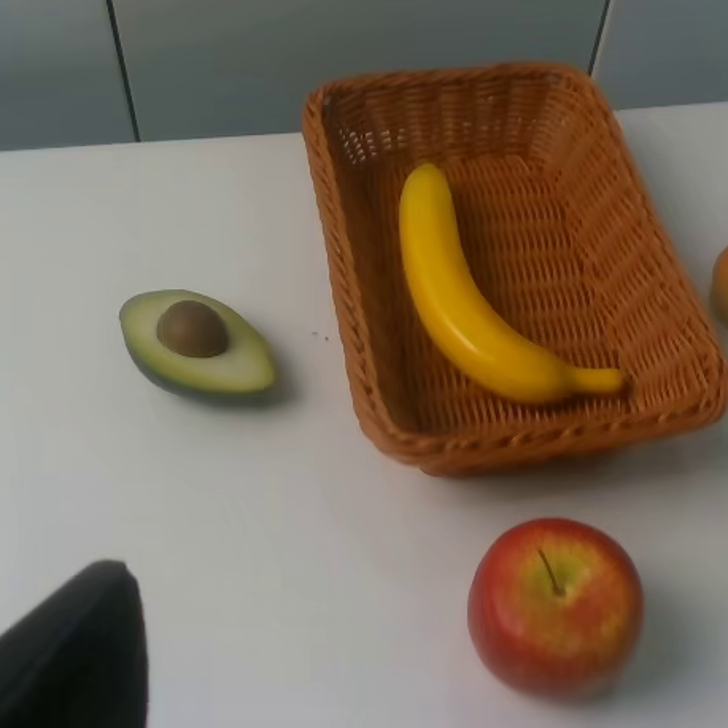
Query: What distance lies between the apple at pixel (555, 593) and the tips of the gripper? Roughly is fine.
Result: 0.32 m
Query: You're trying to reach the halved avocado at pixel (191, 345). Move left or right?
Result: left
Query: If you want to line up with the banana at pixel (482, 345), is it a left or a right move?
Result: right
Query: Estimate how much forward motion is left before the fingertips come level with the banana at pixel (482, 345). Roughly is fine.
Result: 0.38 m
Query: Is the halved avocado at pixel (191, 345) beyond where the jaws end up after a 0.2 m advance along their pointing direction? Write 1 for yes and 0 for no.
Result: 1
